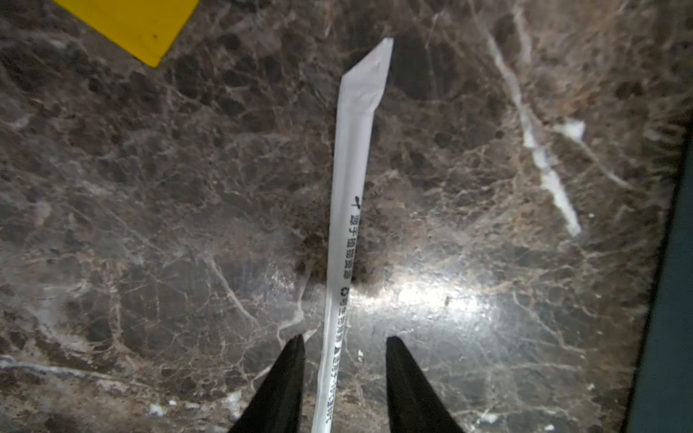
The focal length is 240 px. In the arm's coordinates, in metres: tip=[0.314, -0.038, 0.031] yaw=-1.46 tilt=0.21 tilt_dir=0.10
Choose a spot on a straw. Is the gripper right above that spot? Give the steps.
Straw: at (346, 210)
Spot straight below the gripper: (340, 315)
Gap right in the picture ≈ 0.002 m
Gap up in the picture ≈ 0.047 m
Picture right, in the arm's axes = (cos(yaw), sin(yaw)) = (cos(-1.46), sin(-1.46)) = (0.111, -0.994)
Picture up, in the arm's axes = (-sin(yaw), cos(yaw)) = (0.994, 0.111)
Move = gap right × picture right + gap up × picture up = 0.002 × (0.111, -0.994) + 0.047 × (0.994, 0.111) = (0.047, 0.003) m
New position = tip + move = (0.314, -0.038) + (0.047, 0.003) = (0.361, -0.035) m
Distance to move = √(0.047² + 0.003²) = 0.047 m
Lined up (within 0.02 m)? 0.047 ≥ 0.02, so no
